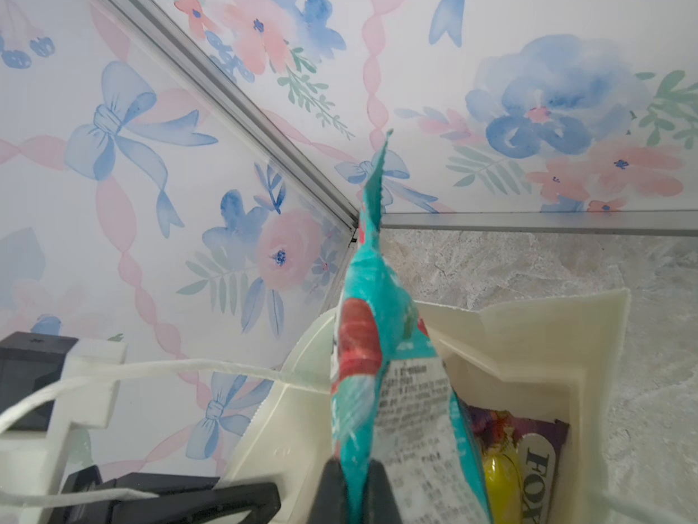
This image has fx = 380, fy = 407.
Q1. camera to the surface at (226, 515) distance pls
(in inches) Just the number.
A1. 7.7

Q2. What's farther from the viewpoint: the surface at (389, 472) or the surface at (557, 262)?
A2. surface at (557, 262)

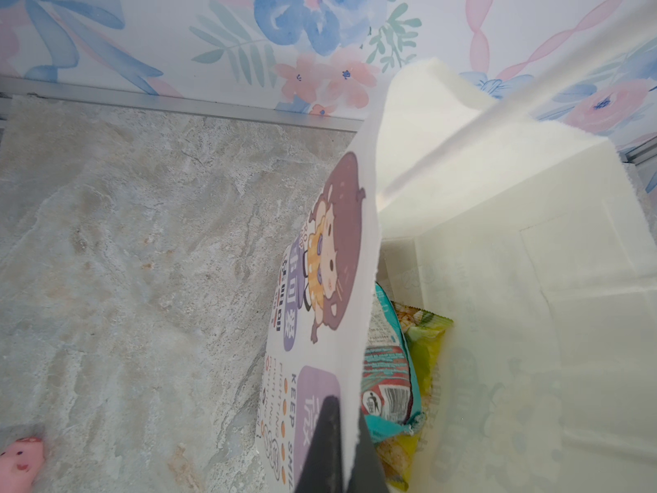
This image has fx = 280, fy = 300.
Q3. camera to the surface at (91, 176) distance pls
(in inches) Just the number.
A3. 13.4

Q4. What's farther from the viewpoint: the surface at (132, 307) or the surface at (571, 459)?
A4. surface at (132, 307)

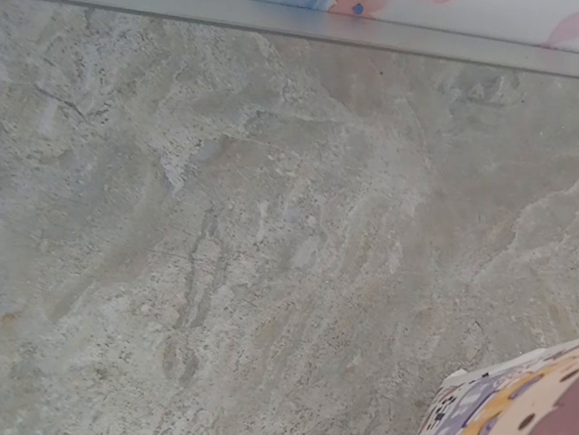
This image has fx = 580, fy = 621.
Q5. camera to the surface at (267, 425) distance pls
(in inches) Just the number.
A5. 12.6

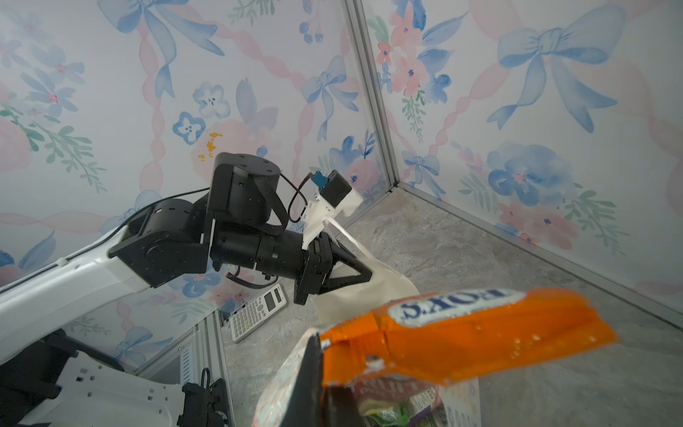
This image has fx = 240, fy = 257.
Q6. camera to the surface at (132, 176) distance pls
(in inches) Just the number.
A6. 20.0

